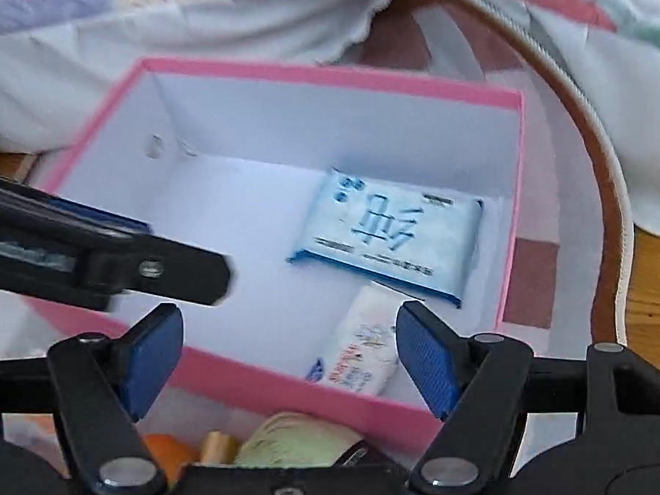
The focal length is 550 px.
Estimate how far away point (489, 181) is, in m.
0.38
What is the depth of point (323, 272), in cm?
38.2
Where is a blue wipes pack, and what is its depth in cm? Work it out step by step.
Pixel: (413, 237)
Endpoints: (311, 209), (474, 253)
Apparent size = √((474 - 311)² + (253 - 209)²) = 169 px
Actual size ≈ 12.1 cm
Depth = focal length × actual size / apparent size = 550 × 12.1 / 169 = 39.4 cm
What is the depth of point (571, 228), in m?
0.36
